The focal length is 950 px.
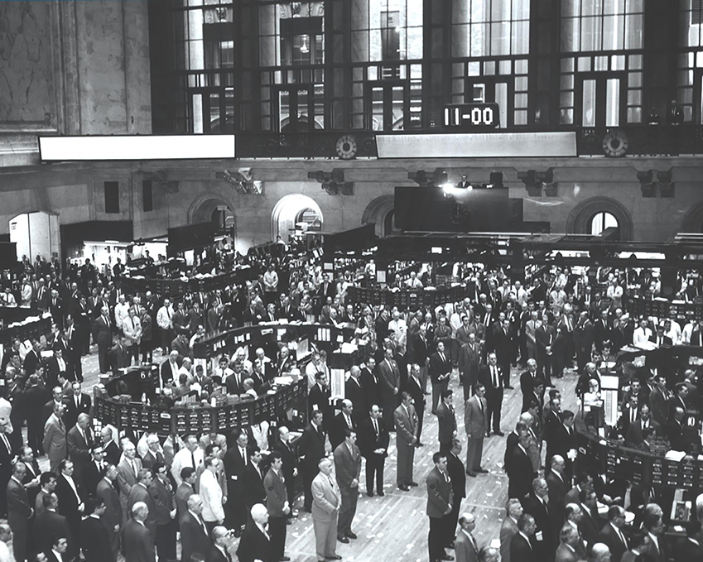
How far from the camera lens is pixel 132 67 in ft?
124

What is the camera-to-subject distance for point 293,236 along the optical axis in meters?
37.4

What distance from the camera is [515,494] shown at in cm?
1169

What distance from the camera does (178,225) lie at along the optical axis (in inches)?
1555

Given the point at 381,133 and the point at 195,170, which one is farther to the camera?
the point at 195,170

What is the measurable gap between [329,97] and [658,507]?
29217mm

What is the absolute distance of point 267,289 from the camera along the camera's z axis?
86.9 feet

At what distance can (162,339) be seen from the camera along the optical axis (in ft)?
69.1

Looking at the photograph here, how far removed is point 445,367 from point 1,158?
2112cm

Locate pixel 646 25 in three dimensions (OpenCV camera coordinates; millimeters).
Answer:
(10123, -8788, 32965)

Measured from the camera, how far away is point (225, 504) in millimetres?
11741

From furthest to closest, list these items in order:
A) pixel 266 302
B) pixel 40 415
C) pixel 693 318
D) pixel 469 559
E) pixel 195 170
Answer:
pixel 195 170 > pixel 266 302 > pixel 693 318 > pixel 40 415 > pixel 469 559

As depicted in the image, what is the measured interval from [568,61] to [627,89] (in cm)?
237

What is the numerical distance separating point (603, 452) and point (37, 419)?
27.2ft

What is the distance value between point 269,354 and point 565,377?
20.1 ft

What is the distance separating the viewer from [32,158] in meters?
33.3

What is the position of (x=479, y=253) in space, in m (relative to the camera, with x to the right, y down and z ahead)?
(2.93, -0.63, 21.88)

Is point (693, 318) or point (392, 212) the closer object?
point (693, 318)

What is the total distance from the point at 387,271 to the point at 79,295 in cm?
795

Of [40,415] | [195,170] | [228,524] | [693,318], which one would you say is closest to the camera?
[228,524]

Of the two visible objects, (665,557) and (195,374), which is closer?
(665,557)

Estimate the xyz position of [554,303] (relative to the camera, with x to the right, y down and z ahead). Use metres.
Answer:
(4.66, 0.52, 21.95)

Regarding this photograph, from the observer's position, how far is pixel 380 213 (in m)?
36.8
